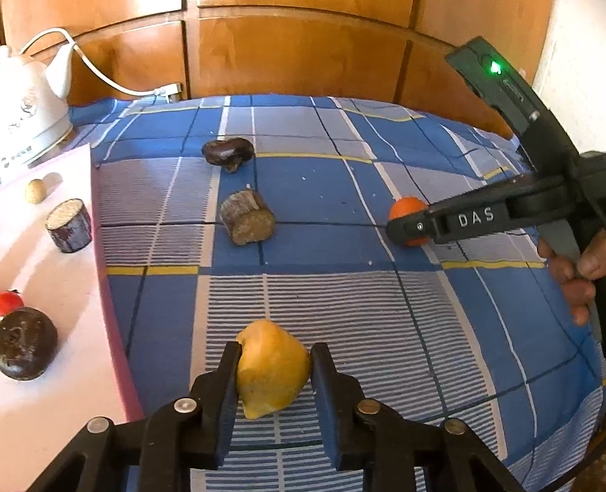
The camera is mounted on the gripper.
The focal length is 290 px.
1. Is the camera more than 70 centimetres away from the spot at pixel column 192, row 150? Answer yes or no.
No
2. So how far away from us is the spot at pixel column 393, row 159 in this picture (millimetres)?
334 millimetres
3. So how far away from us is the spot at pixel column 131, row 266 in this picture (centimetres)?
17.4 centimetres
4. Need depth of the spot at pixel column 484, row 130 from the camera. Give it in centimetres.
54.8 centimetres
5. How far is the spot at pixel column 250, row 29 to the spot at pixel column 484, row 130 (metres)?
0.537 metres
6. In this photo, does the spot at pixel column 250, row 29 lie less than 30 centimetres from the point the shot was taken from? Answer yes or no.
No
